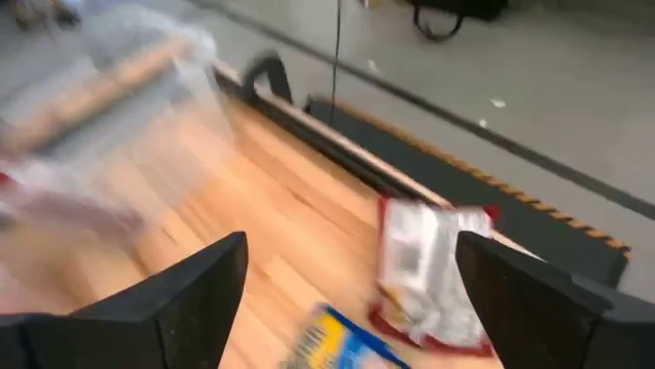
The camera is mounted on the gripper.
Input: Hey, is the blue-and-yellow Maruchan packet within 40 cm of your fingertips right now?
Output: Yes.
